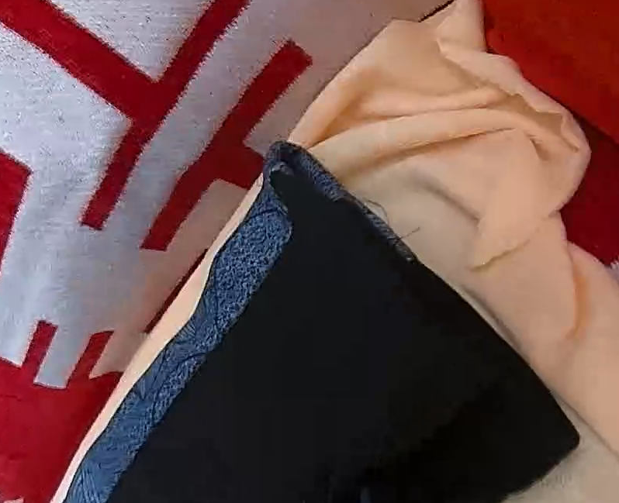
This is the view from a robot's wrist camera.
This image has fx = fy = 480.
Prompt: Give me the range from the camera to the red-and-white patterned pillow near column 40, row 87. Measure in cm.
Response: 15.9

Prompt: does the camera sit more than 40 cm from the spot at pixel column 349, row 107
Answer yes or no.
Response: no

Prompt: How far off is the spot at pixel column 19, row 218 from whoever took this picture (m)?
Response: 0.192

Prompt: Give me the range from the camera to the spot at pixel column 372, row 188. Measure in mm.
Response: 190

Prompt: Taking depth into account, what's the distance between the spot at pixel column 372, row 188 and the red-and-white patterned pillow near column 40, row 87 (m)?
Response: 0.139

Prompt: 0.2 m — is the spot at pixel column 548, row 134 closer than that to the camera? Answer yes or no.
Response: yes

